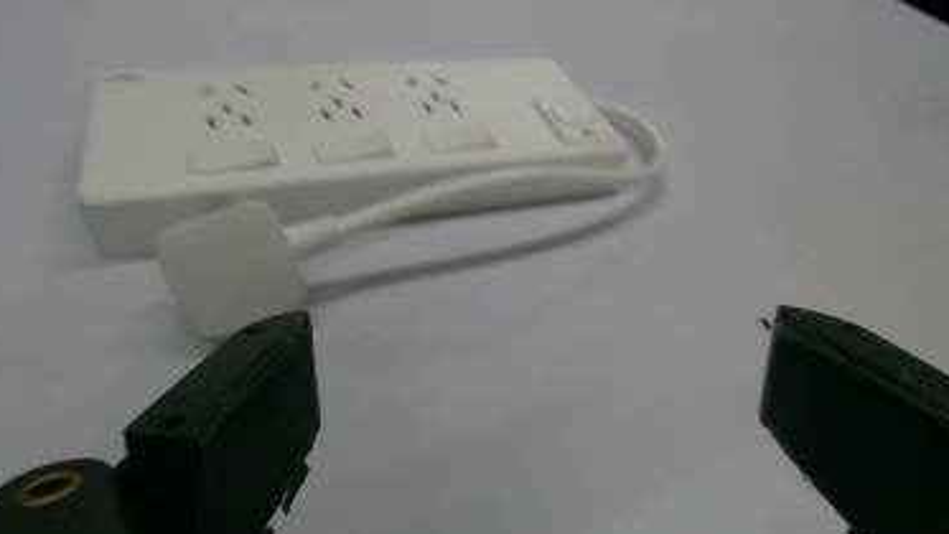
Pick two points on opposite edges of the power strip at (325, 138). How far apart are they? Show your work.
True span: about 21.1 cm
Opposite edges: (84, 169), (594, 105)
Apparent span = sqrt((594 - 84)^2 + (169 - 105)^2) = 514 px
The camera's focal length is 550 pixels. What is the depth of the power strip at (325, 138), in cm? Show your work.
Depth = focal length * true span / apparent span = 550 * 21.1 / 514 = 22.6 cm
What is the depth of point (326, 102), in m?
0.235
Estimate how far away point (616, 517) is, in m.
0.158
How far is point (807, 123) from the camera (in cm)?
34.5
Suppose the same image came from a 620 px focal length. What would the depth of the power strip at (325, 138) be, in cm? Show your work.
Depth = focal length * true span / apparent span = 620 * 21.1 / 514 = 25.5 cm
